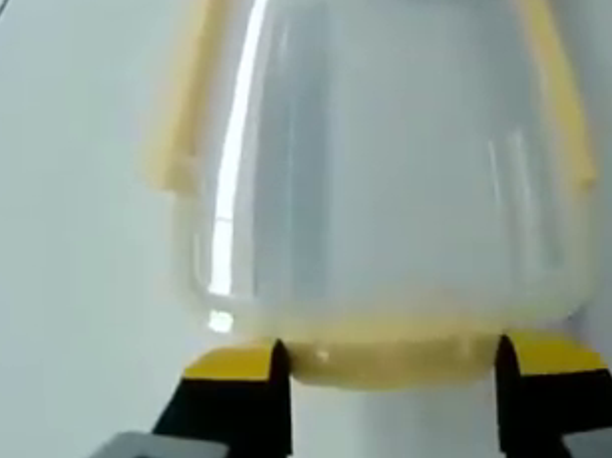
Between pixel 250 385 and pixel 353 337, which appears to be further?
pixel 353 337

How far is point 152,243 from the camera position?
0.217 metres

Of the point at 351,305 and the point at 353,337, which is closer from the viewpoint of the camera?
the point at 353,337

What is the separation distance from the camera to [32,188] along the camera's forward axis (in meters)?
0.239

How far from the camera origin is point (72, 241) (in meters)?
0.225

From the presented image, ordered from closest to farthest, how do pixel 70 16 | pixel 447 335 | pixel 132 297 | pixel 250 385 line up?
pixel 250 385, pixel 447 335, pixel 132 297, pixel 70 16

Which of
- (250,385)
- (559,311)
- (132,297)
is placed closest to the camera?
(250,385)

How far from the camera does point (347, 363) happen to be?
0.119 m

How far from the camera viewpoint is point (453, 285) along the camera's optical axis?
19.0cm

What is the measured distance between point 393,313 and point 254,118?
4.95 inches

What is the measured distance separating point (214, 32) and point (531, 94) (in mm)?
174

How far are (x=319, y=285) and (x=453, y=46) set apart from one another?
0.512 feet

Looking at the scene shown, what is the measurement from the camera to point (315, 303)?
198mm

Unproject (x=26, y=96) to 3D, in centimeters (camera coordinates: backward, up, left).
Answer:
(-26.0, 8.5, 22.0)

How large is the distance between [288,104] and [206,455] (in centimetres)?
19.3

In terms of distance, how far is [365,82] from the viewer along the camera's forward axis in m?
0.221

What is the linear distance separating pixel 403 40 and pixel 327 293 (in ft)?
0.492

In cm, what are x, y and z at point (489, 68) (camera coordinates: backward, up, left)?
(-21.3, 9.1, -10.5)

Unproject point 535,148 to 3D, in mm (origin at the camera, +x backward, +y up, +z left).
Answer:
(-198, 40, -122)

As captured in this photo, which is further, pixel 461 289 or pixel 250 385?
pixel 461 289

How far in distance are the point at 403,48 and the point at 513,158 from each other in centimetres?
9.0

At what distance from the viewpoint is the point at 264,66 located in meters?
0.233

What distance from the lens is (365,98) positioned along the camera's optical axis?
21.8cm
